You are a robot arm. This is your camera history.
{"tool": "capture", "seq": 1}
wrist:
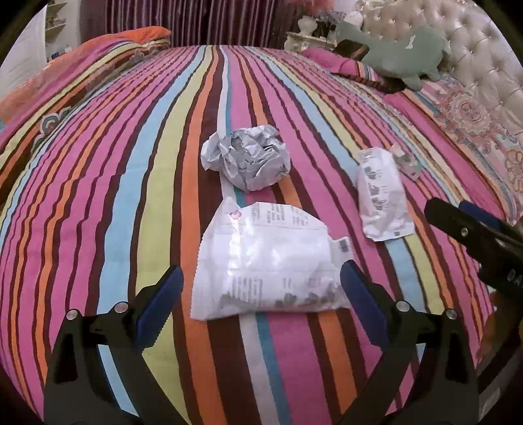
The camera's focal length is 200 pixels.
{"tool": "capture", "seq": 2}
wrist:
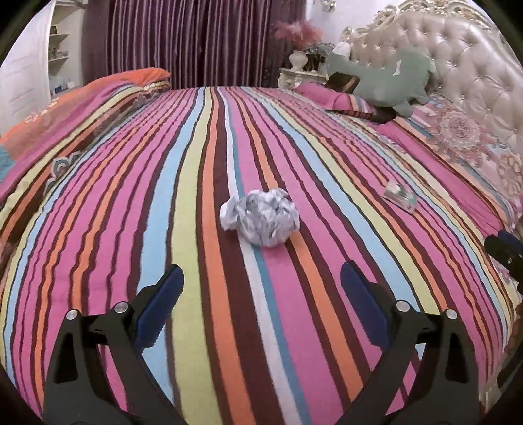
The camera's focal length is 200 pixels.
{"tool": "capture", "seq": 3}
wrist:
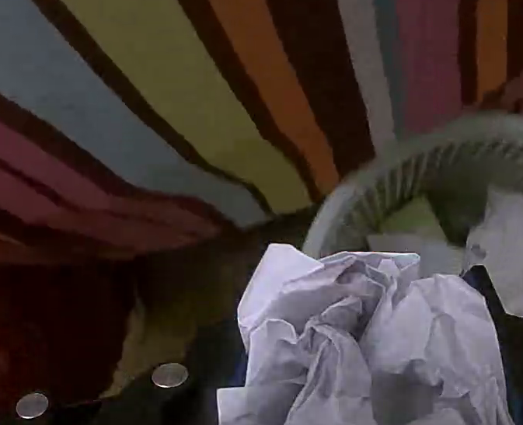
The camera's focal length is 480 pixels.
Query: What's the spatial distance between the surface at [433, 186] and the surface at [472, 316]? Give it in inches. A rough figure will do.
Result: about 12 inches
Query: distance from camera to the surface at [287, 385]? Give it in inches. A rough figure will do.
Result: about 3 inches
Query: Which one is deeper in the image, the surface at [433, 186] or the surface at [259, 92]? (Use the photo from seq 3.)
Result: the surface at [433, 186]
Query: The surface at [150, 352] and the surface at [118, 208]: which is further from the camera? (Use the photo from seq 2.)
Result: the surface at [118, 208]
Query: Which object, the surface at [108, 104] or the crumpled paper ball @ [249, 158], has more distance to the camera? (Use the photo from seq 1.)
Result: the surface at [108, 104]
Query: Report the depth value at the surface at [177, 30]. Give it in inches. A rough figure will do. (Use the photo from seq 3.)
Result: about 6 inches
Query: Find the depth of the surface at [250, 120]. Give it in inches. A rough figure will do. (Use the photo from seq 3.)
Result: about 8 inches
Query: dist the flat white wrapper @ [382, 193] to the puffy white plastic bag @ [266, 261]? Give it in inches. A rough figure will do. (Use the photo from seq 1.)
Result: about 5 inches
